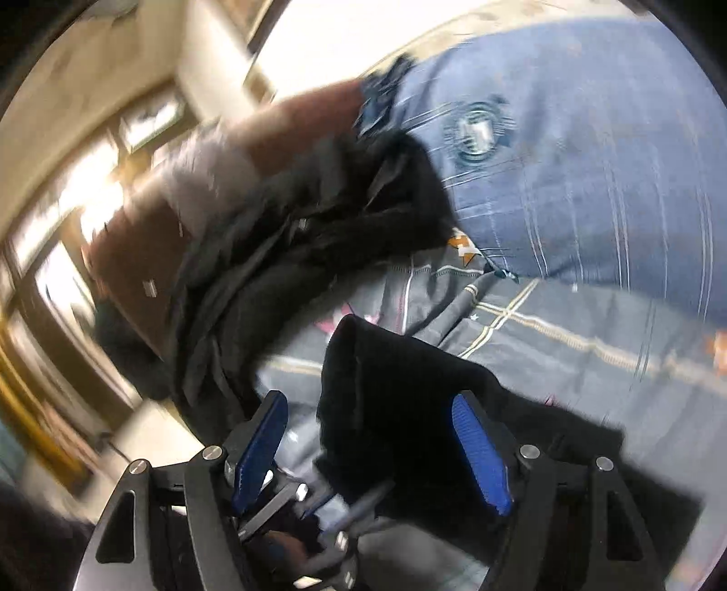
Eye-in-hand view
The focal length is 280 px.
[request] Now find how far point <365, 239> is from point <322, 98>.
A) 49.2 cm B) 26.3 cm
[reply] A)
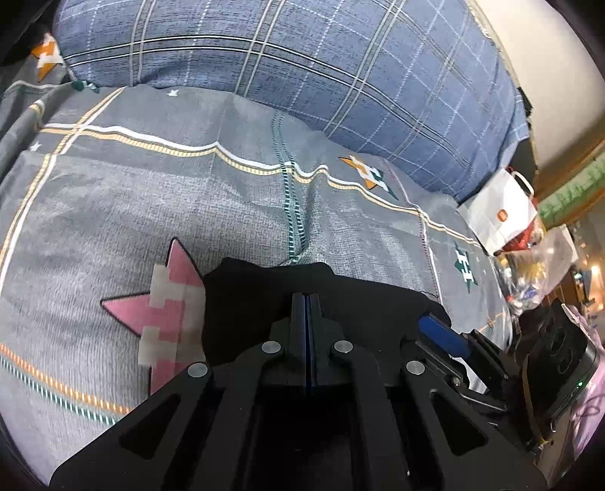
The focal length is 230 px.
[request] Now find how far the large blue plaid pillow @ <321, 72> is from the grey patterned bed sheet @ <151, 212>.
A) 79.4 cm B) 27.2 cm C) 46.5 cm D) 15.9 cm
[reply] B)
